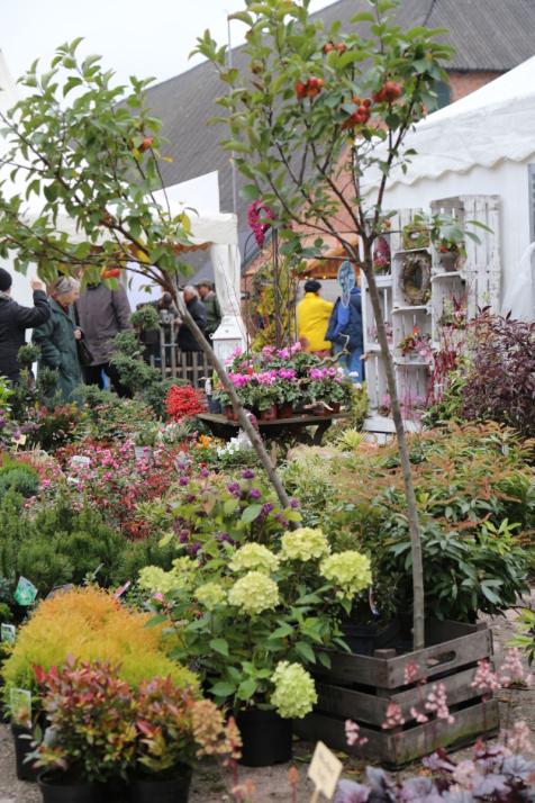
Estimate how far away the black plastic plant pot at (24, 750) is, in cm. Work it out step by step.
Opposite edges: (21, 727), (28, 782)
True size: about 17.6 cm
Apparent size = sqrt((28 - 21)^2 + (782 - 727)^2) = 55 px
Focal length: about 1070 px
Distance from the camera = focal length * true size / apparent size = 1070 * 17.6 / 55 = 342.4 cm
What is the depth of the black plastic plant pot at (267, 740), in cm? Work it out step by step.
Opposite edges: (256, 706), (256, 767)
True size: about 19.4 cm
Apparent size = 767 - 706 = 61 px
Distance from the camera = focal length * true size / apparent size = 1070 * 19.4 / 61 = 340.3 cm
